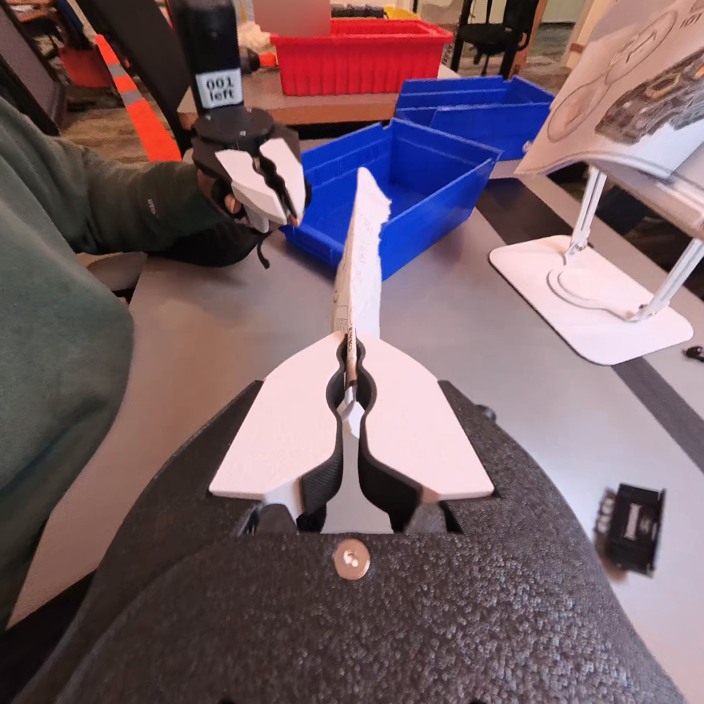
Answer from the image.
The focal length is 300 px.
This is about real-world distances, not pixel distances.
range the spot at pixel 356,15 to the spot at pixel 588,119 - 95 cm
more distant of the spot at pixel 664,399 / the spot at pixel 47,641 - the spot at pixel 664,399
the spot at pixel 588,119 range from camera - 27 cm
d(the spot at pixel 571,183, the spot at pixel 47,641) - 224 cm
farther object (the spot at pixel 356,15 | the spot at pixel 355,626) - the spot at pixel 356,15
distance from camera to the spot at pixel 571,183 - 158 cm
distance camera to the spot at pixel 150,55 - 83 cm
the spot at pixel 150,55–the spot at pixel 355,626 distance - 131 cm
